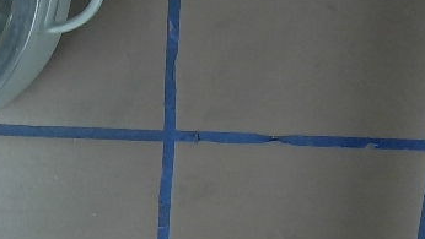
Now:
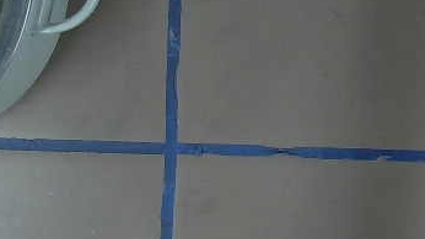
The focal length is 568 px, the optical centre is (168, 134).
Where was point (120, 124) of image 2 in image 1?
[121, 112]
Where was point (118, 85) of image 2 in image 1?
[119, 74]
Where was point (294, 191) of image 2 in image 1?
[286, 177]
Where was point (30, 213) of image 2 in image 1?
[35, 196]
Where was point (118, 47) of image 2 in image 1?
[119, 38]
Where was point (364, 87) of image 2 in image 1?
[354, 78]
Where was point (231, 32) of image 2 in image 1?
[228, 25]
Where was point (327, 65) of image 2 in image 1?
[320, 57]
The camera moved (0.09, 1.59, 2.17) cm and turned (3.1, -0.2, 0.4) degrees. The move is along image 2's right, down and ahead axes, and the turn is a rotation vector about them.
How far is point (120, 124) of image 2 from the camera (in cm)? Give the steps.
Match in image 1: (121, 112)
Lens distortion: small
With the camera's turn undone = (121, 112) rotated by (-3.1, 0.2, -0.4) degrees = (123, 143)
Disparity in y = 143 − 124 = 19 px
Pixels from centre = 143 − 134 = 9 px
Depth = (focal length × move down − pixels from centre × move ahead) ÷ disparity = (568 × 1.59 − 9 × 2.17) ÷ 19 = (903.12 − 19.53) ÷ 19 = 883.59 ÷ 19 = 46.5 cm
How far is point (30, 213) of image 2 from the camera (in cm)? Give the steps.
Match in image 1: (35, 196)
Lens distortion: small
With the camera's turn undone = (35, 196) rotated by (-3.1, 0.2, -0.4) degrees = (37, 228)
Disparity in y = 228 − 213 = 15 px
Pixels from centre = 228 − 134 = 94 px
Depth = (focal length × move down − pixels from centre × move ahead) ÷ disparity = (568 × 1.59 − 94 × 2.17) ÷ 15 = (903.12 − 203.98) ÷ 15 = 699.14 ÷ 15 = 46.6 cm
